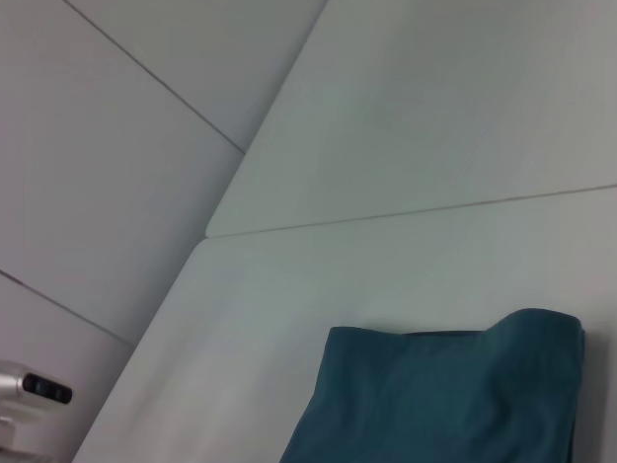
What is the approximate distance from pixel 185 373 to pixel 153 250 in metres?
0.311

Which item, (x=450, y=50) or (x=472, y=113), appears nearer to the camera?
(x=472, y=113)

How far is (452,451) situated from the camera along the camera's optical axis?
1.405 ft

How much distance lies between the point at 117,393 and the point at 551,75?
71.7cm

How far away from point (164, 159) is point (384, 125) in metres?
0.437

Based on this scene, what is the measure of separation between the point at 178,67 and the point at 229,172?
8.00 inches

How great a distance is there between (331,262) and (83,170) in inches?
19.41

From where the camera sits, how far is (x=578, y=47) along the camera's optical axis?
0.593 meters

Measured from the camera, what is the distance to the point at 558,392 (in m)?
0.388

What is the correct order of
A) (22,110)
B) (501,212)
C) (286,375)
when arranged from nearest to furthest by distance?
(501,212) → (286,375) → (22,110)

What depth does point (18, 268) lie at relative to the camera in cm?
91.3

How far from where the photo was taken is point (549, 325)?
410 millimetres

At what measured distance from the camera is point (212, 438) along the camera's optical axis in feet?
2.148

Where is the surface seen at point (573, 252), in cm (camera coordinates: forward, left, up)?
(45.8, -20.1, -1.6)

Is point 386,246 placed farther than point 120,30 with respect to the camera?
No

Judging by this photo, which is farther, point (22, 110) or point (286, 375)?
point (22, 110)

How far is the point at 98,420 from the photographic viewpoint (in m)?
0.888

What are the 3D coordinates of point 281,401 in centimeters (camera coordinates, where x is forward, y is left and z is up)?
(60.5, 2.7, -17.2)

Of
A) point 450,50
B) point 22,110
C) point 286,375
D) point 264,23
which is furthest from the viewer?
point 264,23

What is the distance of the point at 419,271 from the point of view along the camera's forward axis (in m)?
0.568

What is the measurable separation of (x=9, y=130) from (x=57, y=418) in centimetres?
44.8

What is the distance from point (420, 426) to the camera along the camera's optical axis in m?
0.461

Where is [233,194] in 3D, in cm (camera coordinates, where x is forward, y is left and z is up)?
(101.4, 12.7, 6.2)
